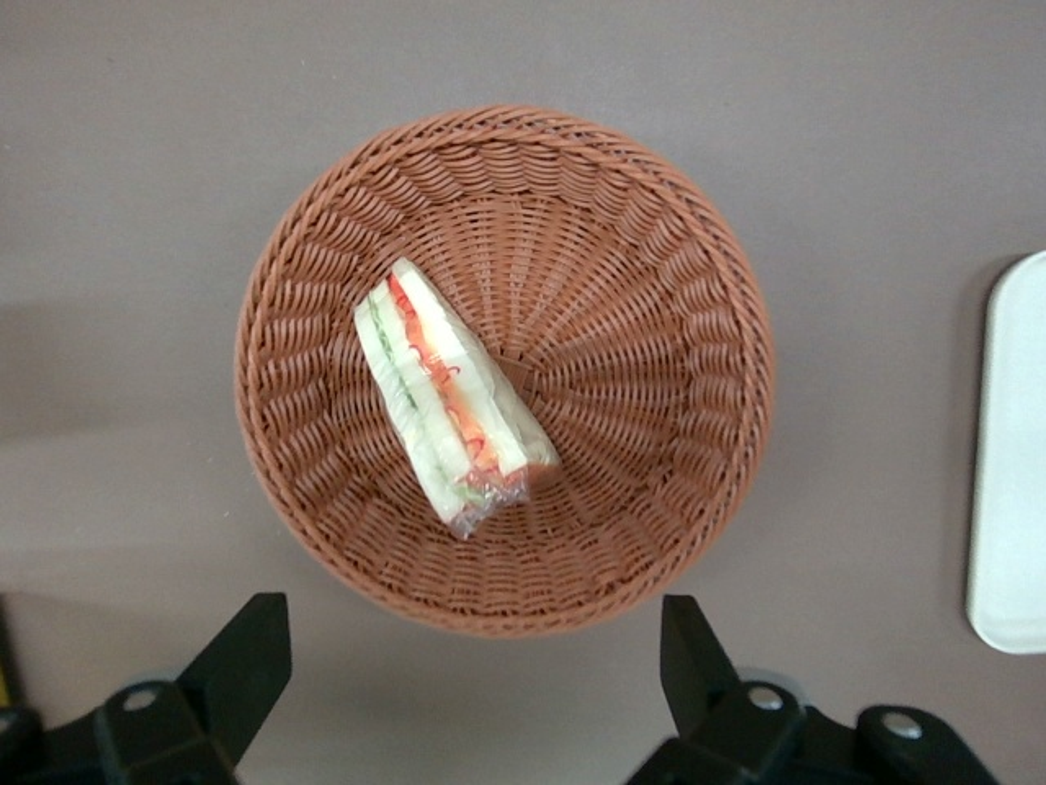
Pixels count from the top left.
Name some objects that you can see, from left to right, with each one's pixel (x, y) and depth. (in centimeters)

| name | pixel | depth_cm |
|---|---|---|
| wrapped sandwich | [474, 450] | 28.2 |
| brown wicker basket | [621, 306] | 37.1 |
| white plastic tray | [1007, 563] | 41.7 |

